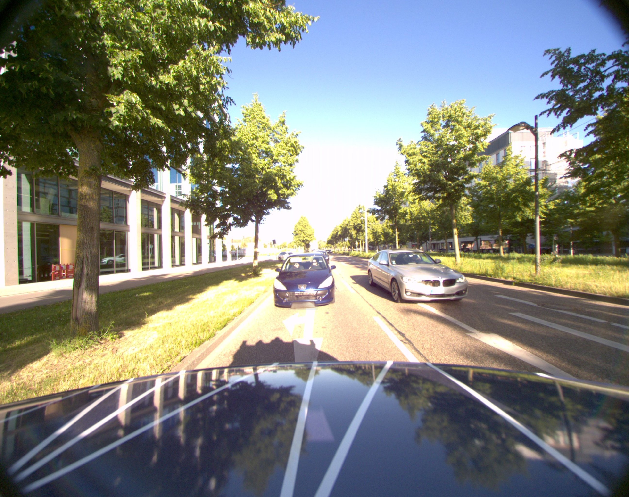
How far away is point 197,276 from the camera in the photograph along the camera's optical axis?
15411 mm

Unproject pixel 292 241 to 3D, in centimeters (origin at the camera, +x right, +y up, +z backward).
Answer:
(-540, 232, -5192)

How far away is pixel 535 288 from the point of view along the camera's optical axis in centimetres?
745

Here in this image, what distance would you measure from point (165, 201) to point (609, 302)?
27781 mm

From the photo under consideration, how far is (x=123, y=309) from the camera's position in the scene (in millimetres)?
6529

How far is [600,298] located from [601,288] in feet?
1.68

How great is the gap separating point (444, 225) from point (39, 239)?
41.8 m

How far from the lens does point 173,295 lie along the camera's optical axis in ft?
27.9

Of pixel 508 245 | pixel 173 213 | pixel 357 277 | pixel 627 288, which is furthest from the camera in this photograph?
pixel 508 245

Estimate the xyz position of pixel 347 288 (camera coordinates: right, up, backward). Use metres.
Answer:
(1.35, -1.58, -9.29)

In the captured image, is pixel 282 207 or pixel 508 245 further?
pixel 508 245

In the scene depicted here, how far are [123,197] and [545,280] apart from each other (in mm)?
28252

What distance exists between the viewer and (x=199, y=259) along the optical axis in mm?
33986

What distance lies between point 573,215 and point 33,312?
135 feet

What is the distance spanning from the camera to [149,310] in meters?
6.33

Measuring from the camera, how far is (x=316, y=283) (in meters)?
5.82

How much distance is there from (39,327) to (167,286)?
545 cm

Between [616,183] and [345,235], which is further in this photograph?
[345,235]

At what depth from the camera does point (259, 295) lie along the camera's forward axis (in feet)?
25.5

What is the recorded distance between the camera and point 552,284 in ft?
24.1

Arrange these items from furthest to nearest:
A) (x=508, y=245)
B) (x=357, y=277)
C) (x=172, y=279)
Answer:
(x=508, y=245) > (x=172, y=279) > (x=357, y=277)

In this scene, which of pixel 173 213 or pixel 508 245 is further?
pixel 508 245

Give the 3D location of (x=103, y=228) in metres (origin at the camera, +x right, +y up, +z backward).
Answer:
(-16.26, 1.73, -16.92)
